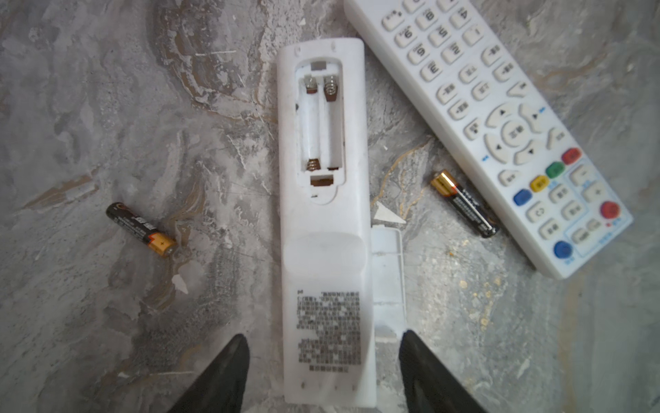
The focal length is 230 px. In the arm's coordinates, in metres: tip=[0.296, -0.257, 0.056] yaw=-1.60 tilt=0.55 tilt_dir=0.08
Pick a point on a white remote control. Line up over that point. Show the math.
White remote control: at (436, 46)
Spot straight below the gripper: (324, 324)
Gap right in the picture ≈ 0.059 m
Gap up in the picture ≈ 0.133 m
Picture right, in the arm's axes = (cos(yaw), sin(yaw)) = (cos(-1.60), sin(-1.60)) = (-0.029, -1.000)
Picture up, in the arm's axes = (-sin(yaw), cos(yaw)) = (1.000, -0.029)
Move = gap right × picture right + gap up × picture up = 0.059 × (-0.029, -1.000) + 0.133 × (1.000, -0.029) = (0.131, -0.063) m
Goal = tip + move = (0.296, -0.257) + (0.131, -0.063) = (0.427, -0.320) m
Length of the move = √(0.131² + (-0.063)²) = 0.145 m
Lined up before moving (within 0.02 m)? 0.145 ≥ 0.02, so no
